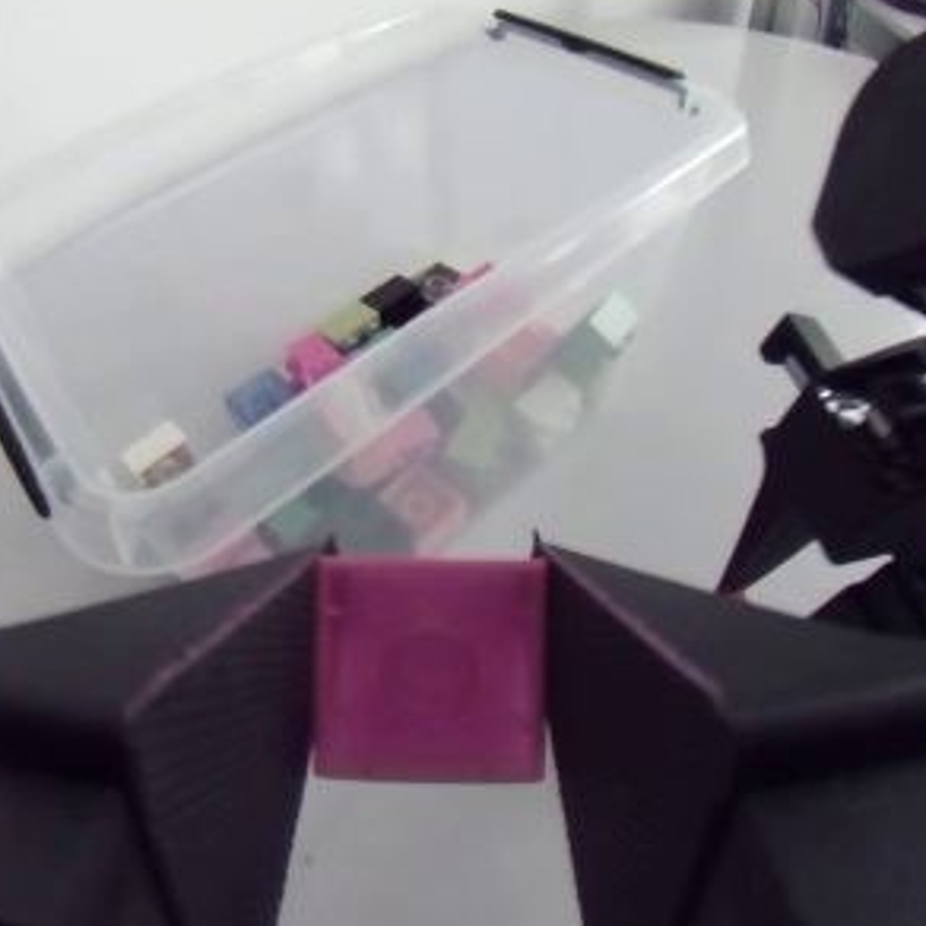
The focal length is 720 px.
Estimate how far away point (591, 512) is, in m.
0.34
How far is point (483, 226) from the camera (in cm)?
40.2
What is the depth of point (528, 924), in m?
0.21
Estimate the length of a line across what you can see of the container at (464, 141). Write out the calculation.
True size: about 22.8 cm
Opposite edges: (282, 58), (461, 523)
Size in the image = sqrt((461 - 282)^2 + (523 - 58)^2) = 498 px
